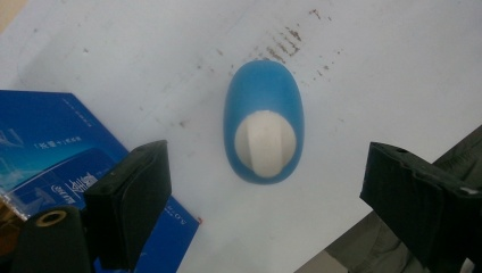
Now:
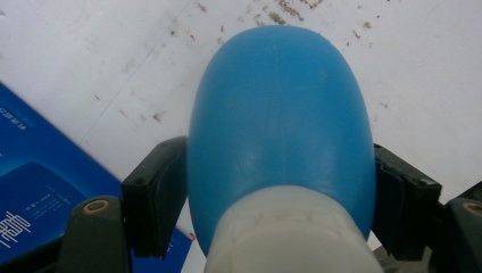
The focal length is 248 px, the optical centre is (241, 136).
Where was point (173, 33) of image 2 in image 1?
[199, 67]
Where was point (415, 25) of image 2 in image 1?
[356, 69]
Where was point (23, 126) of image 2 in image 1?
[90, 125]
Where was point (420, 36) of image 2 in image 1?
[360, 76]
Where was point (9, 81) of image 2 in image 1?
[80, 95]
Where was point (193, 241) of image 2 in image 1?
[200, 225]
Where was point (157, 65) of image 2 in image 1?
[186, 88]
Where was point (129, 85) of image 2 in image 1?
[165, 101]
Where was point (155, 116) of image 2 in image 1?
[181, 123]
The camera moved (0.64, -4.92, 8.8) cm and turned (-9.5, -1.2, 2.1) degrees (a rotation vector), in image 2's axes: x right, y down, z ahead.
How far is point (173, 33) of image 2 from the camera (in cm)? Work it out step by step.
Same point in image 1: (199, 67)
Lens distortion: small
Without the rotation = (199, 67) rotated by (9.5, 1.2, -2.1) degrees = (198, 22)
Disparity in x = 198 − 173 = 25 px
Pixels from centre = 198 − 241 = -43 px
Depth = (focal length × move right − pixels from centre × move ahead) ÷ disparity = (248 × 0.64 − (-43) × 8.8) ÷ 25 = (158.72 − (-378.4)) ÷ 25 = 537.12 ÷ 25 = 21.5 cm
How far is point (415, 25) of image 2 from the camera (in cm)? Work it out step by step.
Same point in image 1: (356, 69)
Lens distortion: small
Without the rotation = (356, 69) rotated by (9.5, 1.2, -2.1) degrees = (366, 17)
Disparity in x = 366 − 415 = -49 px
Pixels from centre = 366 − 241 = 125 px
Depth = (focal length × move right − pixels from centre × move ahead) ÷ disparity = (248 × 0.64 − 125 × 8.8) ÷ (-49) = (158.72 − 1100) ÷ (-49) = -941.28 ÷ (-49) = 19.2 cm
